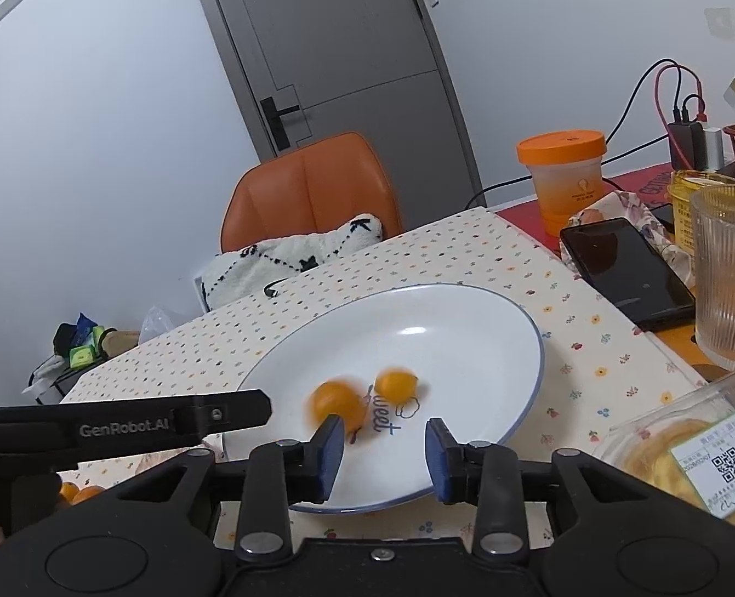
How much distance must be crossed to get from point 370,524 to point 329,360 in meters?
0.15

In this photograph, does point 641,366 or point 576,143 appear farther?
point 576,143

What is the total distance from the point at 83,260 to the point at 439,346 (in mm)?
1980

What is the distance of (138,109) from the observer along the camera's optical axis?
144.9 centimetres

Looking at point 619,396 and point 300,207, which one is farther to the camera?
point 300,207

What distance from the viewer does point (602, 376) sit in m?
0.22

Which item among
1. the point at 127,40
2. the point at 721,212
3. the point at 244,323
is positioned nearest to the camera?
the point at 721,212

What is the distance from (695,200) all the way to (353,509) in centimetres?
25.5

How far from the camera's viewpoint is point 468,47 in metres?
1.30

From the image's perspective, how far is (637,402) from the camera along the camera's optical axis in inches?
7.48

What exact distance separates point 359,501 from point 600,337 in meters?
0.18

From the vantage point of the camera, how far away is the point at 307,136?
1619 mm

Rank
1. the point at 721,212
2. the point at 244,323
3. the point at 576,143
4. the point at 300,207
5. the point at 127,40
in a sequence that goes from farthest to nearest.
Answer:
1. the point at 127,40
2. the point at 300,207
3. the point at 244,323
4. the point at 576,143
5. the point at 721,212

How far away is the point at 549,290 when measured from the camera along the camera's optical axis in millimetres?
316

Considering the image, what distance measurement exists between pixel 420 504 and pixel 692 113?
565 millimetres

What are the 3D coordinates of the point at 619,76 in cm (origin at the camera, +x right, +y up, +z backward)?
(55.1, 51.0, -68.7)

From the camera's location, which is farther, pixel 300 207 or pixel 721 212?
pixel 300 207

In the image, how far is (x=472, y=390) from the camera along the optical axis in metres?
0.24

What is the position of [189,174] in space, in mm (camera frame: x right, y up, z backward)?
(-768, 545, -1604)

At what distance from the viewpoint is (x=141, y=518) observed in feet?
0.18

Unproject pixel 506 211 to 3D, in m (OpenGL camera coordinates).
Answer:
(0.189, 0.121, -0.530)

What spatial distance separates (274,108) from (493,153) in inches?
36.00

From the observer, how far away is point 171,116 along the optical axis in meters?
1.49
